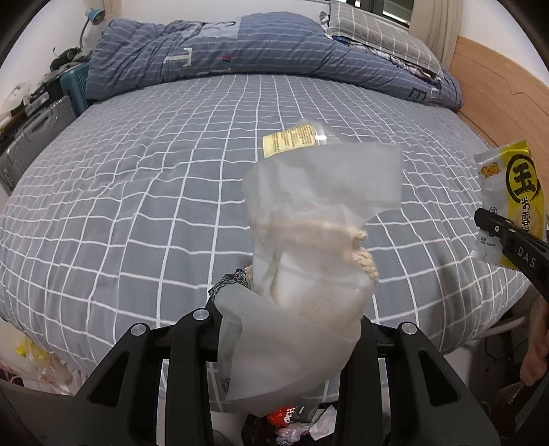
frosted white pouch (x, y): (315, 247)
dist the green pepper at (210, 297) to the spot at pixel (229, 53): green pepper not visible
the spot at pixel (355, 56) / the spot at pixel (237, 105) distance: 24.5 inches
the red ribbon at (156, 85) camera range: red ribbon not visible
